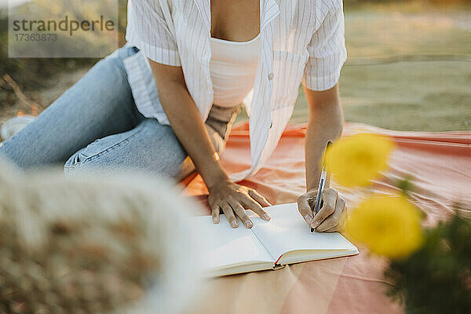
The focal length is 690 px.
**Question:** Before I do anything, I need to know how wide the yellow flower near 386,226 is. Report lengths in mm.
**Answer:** roughly 66 millimetres

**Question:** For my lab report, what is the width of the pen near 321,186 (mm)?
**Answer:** roughly 9 millimetres

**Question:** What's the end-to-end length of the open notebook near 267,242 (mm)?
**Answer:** roughly 236 millimetres

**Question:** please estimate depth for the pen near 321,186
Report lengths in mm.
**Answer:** roughly 1095 millimetres

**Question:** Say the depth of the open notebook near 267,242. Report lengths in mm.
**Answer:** roughly 1124 millimetres

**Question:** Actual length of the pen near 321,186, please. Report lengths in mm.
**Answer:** roughly 146 millimetres

